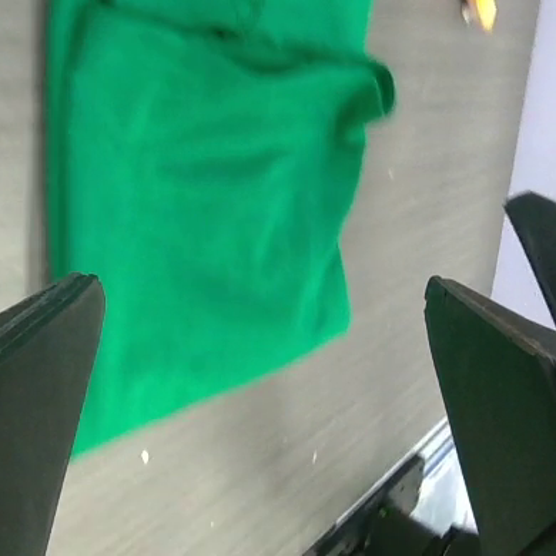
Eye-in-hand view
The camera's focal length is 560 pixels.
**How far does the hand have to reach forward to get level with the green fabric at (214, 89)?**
0.128 metres

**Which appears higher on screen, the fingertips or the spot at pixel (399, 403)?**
The fingertips

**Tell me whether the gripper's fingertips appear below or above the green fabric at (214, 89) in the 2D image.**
Below

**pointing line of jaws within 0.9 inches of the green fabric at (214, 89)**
No

